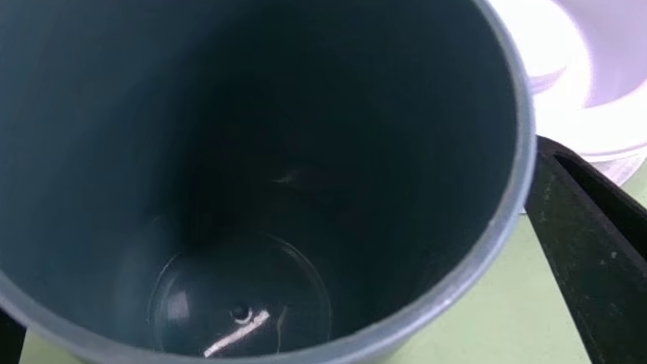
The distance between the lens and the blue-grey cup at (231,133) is 130 mm.
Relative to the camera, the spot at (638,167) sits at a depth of 202 mm.
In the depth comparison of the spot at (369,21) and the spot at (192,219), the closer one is the spot at (369,21).
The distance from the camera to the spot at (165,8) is 99 mm.
